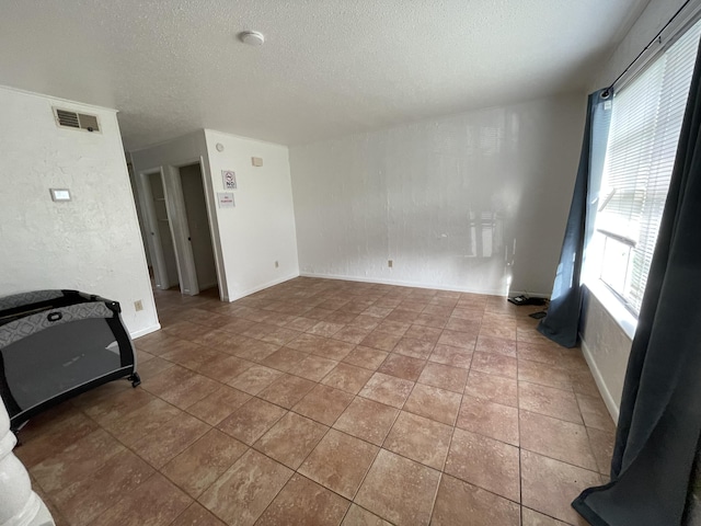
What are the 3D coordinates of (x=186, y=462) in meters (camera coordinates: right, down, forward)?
(-0.89, 1.09, 1.53)

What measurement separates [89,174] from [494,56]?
3715mm

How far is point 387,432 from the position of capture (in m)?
1.67

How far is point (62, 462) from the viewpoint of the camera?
158 cm

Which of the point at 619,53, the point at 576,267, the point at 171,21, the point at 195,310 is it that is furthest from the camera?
the point at 195,310

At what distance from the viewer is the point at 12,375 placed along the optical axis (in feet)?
5.37

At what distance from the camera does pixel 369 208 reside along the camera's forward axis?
14.9 ft

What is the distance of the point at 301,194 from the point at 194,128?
193cm

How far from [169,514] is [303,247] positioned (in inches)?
171

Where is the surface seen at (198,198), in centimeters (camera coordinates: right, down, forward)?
(-256, -108, 473)

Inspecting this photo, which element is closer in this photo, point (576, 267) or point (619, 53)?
point (619, 53)

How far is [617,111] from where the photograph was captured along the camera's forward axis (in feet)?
6.95

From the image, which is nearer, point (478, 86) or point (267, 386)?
point (267, 386)

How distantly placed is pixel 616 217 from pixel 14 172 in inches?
185

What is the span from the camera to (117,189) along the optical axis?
9.45ft

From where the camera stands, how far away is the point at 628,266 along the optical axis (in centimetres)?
187

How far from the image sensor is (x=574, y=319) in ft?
8.29

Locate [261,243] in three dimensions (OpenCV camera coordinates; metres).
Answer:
(-1.46, -0.31, 4.60)

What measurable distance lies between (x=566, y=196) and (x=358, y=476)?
3.65m

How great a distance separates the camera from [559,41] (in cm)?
198

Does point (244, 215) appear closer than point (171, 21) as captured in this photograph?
No

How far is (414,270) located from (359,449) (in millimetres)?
3136

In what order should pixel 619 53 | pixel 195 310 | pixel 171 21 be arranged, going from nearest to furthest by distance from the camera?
pixel 171 21
pixel 619 53
pixel 195 310
